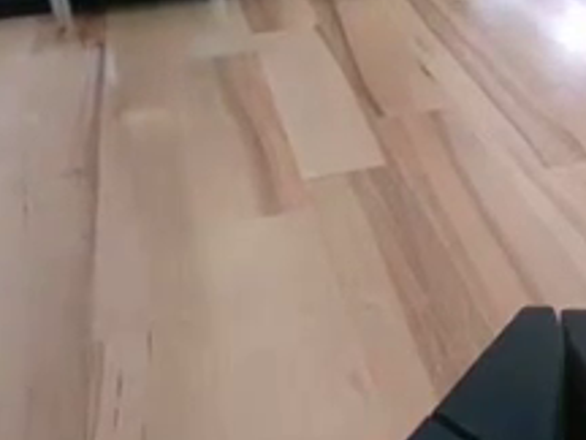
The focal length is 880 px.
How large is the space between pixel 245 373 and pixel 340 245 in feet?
0.275

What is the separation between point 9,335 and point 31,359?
0.021 metres

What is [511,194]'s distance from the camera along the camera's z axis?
40.4 centimetres

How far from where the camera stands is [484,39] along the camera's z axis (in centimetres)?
57.5

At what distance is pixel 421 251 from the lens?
1.231ft

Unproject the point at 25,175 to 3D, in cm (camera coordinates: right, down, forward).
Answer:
(-12.9, -2.3, 48.1)

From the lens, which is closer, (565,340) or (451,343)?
(565,340)

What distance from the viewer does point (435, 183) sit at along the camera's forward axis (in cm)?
42.3

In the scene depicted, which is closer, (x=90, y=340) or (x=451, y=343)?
(x=451, y=343)

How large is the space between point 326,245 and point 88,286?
0.098 metres

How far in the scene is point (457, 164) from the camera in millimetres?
437

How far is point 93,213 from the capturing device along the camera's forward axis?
0.439 metres

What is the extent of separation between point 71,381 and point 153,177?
146 millimetres

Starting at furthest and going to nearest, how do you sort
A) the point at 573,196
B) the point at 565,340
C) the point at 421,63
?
the point at 421,63 → the point at 573,196 → the point at 565,340

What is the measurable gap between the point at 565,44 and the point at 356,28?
0.486 feet

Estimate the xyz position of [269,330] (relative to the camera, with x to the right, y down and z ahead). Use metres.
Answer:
(-0.007, 0.041, 0.345)

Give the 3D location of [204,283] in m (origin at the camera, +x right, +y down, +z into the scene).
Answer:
(-0.033, 0.026, 0.378)

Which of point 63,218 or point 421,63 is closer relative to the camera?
point 63,218

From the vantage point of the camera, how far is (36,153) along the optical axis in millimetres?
502

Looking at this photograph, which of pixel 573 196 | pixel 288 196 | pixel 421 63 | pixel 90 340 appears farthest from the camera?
pixel 421 63

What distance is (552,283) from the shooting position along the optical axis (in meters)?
0.343

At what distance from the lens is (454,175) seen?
42.6 cm

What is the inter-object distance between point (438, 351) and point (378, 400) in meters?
0.031
